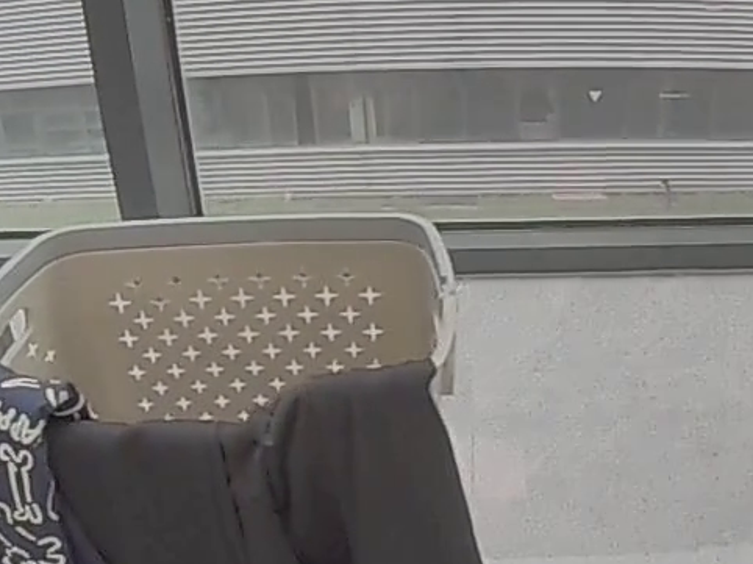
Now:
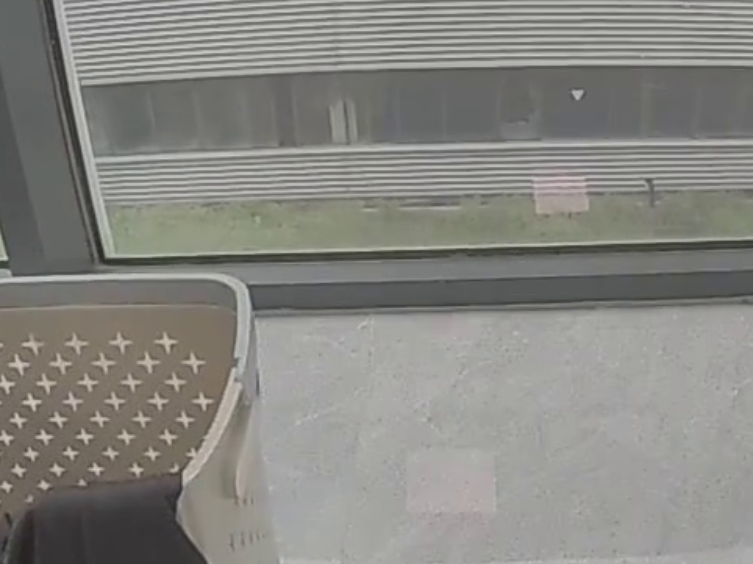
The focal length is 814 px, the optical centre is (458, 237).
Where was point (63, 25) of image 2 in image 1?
[171, 6]
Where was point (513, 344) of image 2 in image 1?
[600, 305]
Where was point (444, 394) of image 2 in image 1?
[543, 348]
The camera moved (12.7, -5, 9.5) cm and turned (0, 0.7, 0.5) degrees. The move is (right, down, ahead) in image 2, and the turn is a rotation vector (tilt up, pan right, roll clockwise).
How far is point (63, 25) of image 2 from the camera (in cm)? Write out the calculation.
In image 1: (171, 6)
Lens distortion: too large to triangulate
Depth by eye ≈ 111.9 cm
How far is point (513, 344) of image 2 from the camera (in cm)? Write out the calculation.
In image 1: (600, 305)
Lens distortion: small
With the camera's turn undone = (600, 305) rotated by (0, -0.7, -0.5) degrees = (590, 304)
Disparity in x = 590 - 513 = 77 px
Pixels from centre = 590 - 458 = 132 px
Depth = (focal length × move right - pixels from centre × move ahead) / disparity = (814 × 12.7 - 132 × 9.5) / 77 = (10337.8 - 1254) / 77 = 9083.8 / 77 = 118.0 cm
